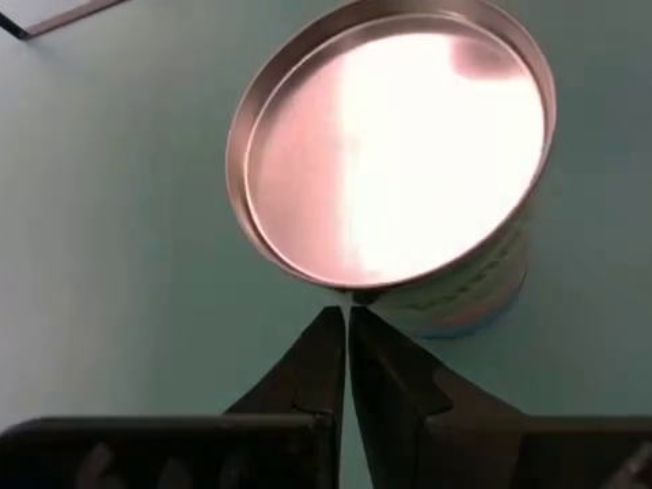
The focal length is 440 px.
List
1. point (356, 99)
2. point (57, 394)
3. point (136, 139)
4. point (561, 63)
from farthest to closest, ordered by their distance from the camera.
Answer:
1. point (136, 139)
2. point (57, 394)
3. point (561, 63)
4. point (356, 99)

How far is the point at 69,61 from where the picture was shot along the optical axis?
0.308 meters

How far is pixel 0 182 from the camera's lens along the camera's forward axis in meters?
0.296

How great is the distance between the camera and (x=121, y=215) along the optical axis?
0.243m

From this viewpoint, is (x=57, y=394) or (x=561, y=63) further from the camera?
(x=57, y=394)

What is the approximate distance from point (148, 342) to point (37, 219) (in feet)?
0.425

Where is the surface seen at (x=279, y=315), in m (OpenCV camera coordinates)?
(-0.021, 0.031, 0.190)

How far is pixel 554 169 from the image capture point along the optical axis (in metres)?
0.168

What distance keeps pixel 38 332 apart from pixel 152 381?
0.090 metres

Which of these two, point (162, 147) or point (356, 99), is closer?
point (356, 99)

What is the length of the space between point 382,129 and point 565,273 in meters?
0.096

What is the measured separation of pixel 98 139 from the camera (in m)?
0.271

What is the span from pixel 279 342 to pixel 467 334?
7.6cm

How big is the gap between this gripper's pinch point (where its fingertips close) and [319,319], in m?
0.016

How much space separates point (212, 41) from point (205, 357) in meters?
0.184

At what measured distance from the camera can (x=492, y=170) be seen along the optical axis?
9.0 cm

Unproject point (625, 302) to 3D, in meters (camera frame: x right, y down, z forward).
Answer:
(0.098, 0.019, 0.147)

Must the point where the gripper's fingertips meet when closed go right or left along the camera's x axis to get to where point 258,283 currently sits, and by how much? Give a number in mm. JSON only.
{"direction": "left", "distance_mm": 36}

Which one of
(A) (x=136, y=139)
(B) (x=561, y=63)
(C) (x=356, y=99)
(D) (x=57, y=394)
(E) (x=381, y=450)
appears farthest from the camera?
(A) (x=136, y=139)

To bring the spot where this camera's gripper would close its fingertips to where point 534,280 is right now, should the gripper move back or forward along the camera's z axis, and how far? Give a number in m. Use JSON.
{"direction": "forward", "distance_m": 0.049}

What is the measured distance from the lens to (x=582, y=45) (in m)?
0.179

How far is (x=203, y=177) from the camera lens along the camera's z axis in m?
0.230

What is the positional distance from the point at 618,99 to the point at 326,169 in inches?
5.17

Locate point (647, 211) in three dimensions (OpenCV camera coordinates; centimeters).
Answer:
(10.8, -1.1, 15.3)

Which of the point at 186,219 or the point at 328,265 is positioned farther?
the point at 186,219

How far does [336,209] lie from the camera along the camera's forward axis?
0.098 meters

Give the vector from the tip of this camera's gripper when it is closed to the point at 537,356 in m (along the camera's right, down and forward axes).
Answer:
(0.067, 0.018, 0.042)
